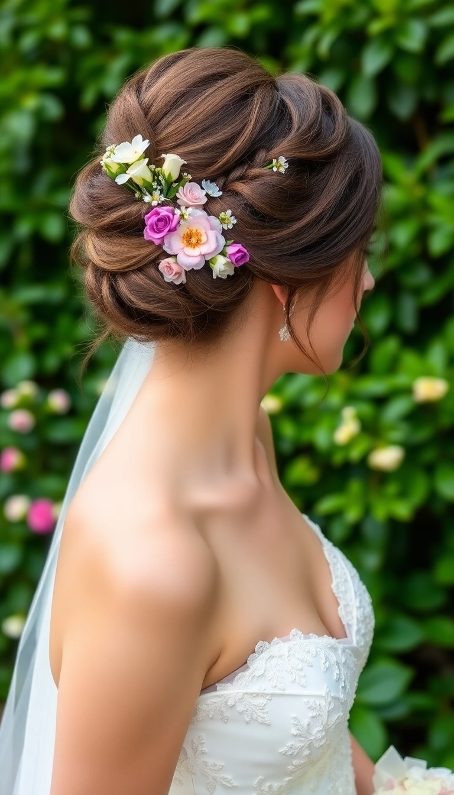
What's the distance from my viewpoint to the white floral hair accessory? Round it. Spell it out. thirty-three inches
